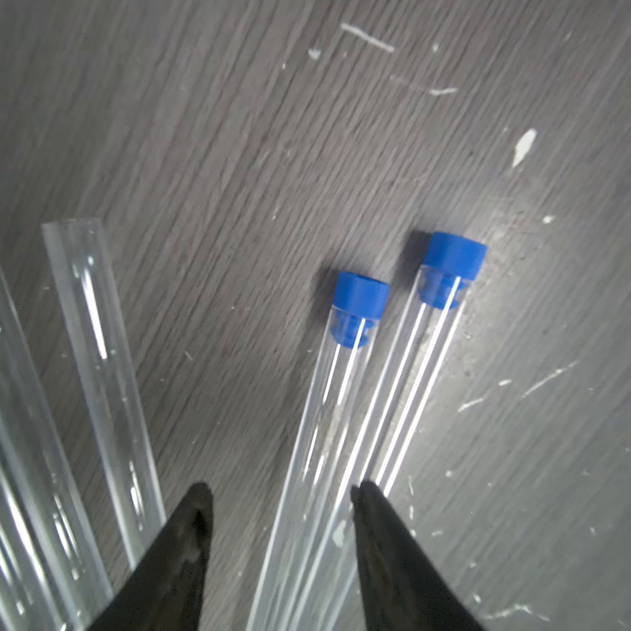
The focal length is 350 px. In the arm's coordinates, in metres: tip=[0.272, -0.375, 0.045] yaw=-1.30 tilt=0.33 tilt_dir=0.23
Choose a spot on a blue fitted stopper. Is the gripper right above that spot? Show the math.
Blue fitted stopper: pixel (454, 255)
Where the gripper would land: (270, 448)
Offset right in the image: about 0.053 m
Offset up in the image: about 0.062 m
Image right, in the arm's axes = (cos(yaw), sin(yaw)) = (cos(-1.30), sin(-1.30)) = (0.267, -0.964)
Image up, in the arm's axes = (-sin(yaw), cos(yaw)) = (0.964, 0.267)
Move = offset right * image right + offset up * image up = 0.053 * (0.267, -0.964) + 0.062 * (0.964, 0.267) = (0.074, -0.035) m
Target = tip + move = (0.272, -0.375) + (0.074, -0.035) = (0.346, -0.410) m
Distance to move = sqrt(0.074^2 + (-0.035)^2) = 0.082 m
Lined up (within 0.02 m)? 0.082 >= 0.02, so no
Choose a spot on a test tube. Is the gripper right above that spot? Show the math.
Test tube: pixel (75, 240)
Where the gripper would land: (270, 448)
Offset right in the image: about -0.060 m
Offset up in the image: about 0.068 m
Image right, in the arm's axes = (cos(yaw), sin(yaw)) = (cos(-1.30), sin(-1.30)) = (0.267, -0.964)
Image up, in the arm's axes = (-sin(yaw), cos(yaw)) = (0.964, 0.267)
Move = offset right * image right + offset up * image up = -0.060 * (0.267, -0.964) + 0.068 * (0.964, 0.267) = (0.050, 0.076) m
Target = tip + move = (0.272, -0.375) + (0.050, 0.076) = (0.322, -0.299) m
Distance to move = sqrt(0.050^2 + 0.076^2) = 0.091 m
Lined up (within 0.02 m)? 0.091 >= 0.02, so no
